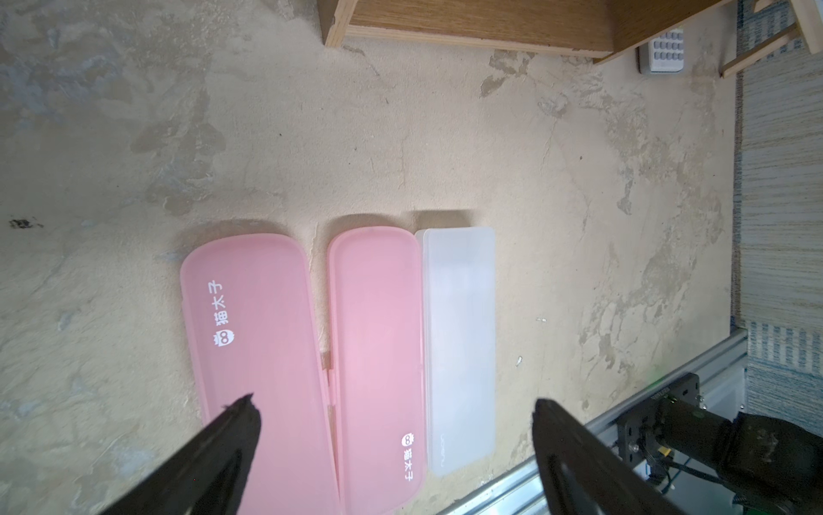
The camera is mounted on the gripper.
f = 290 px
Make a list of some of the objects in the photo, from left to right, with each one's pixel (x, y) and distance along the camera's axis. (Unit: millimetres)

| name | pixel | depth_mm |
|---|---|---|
| pink plastic case | [247, 302] | 182 |
| pink plastic case | [376, 374] | 224 |
| white remote control | [664, 53] | 359 |

